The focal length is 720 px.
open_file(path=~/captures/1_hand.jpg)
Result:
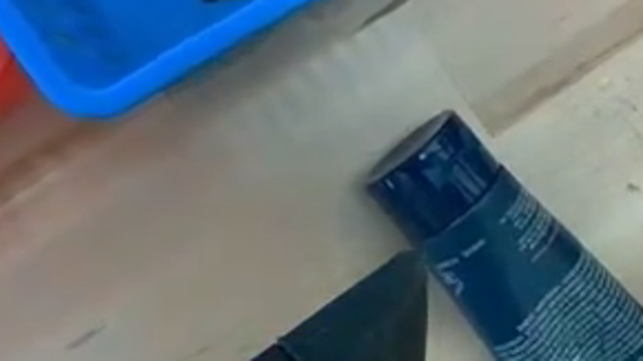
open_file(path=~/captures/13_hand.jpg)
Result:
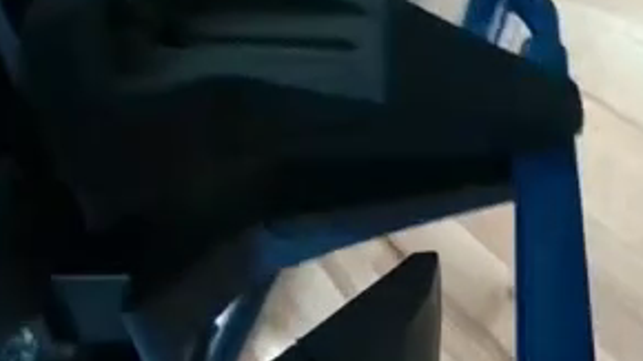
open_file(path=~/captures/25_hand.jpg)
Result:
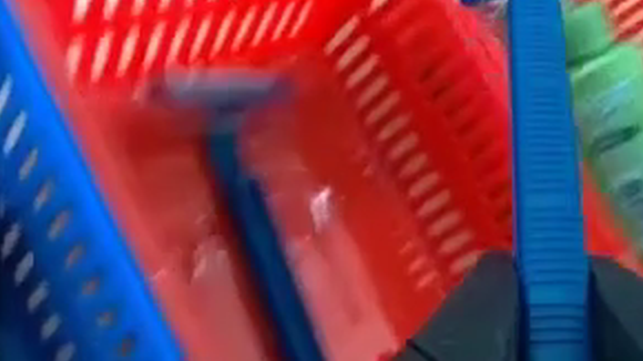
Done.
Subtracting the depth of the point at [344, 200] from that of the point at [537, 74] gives -119 millimetres.
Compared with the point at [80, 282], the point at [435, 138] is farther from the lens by 70 millimetres.
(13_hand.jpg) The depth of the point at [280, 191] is 119 millimetres.
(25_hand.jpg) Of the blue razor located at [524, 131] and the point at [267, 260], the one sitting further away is the point at [267, 260].
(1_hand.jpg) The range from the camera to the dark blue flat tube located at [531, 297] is 168 millimetres.
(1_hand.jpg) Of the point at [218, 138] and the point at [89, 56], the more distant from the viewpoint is the point at [218, 138].
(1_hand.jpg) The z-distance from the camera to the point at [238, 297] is 186 millimetres.
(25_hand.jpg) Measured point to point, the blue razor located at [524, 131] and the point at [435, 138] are 121 millimetres apart.
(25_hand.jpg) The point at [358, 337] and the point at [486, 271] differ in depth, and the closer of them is the point at [486, 271].
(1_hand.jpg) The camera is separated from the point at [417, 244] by 170 millimetres.
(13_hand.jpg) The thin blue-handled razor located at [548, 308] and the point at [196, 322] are 60 millimetres apart.
